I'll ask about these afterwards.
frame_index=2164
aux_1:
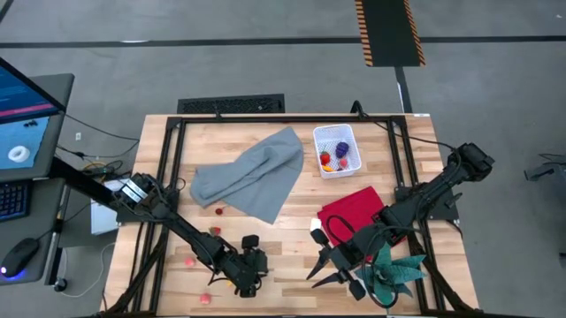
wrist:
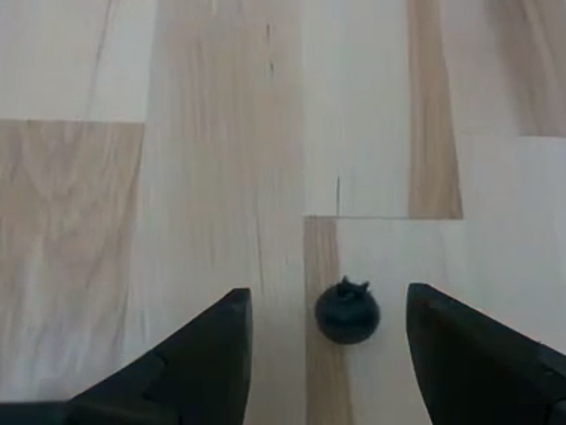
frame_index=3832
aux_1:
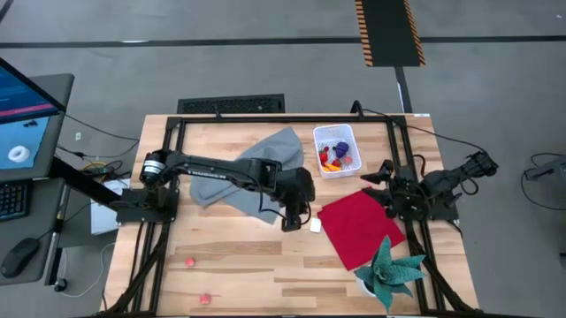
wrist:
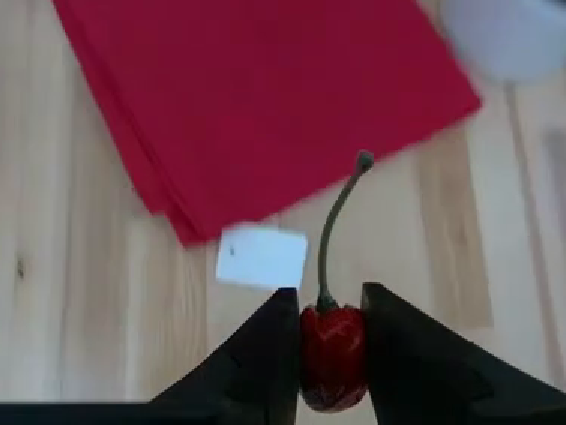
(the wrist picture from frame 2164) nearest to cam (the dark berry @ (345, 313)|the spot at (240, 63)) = dark berry @ (345, 313)
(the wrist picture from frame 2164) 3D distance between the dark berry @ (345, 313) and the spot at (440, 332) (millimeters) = 30
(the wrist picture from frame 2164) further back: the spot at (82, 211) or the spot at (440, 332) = spot at (82, 211)
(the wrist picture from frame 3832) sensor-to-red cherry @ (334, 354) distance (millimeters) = 92
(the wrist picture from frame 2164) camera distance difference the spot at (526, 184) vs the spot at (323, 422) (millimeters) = 23
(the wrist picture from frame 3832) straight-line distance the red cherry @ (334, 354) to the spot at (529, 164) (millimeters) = 299
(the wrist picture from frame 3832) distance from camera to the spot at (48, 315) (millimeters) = 262
